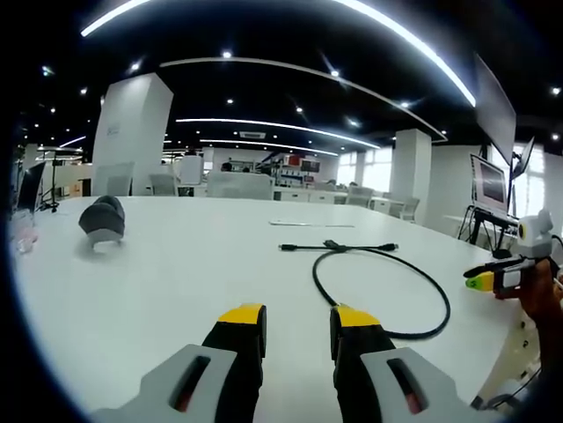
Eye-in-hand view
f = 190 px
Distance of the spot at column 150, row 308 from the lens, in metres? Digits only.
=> 0.137
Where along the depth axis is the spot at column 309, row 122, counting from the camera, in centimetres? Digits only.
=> 488.0
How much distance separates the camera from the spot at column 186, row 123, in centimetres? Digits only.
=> 450.6
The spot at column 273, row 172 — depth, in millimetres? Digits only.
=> 6126
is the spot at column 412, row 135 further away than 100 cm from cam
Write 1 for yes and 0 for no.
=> 1
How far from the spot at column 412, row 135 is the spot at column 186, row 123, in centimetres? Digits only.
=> 633.6
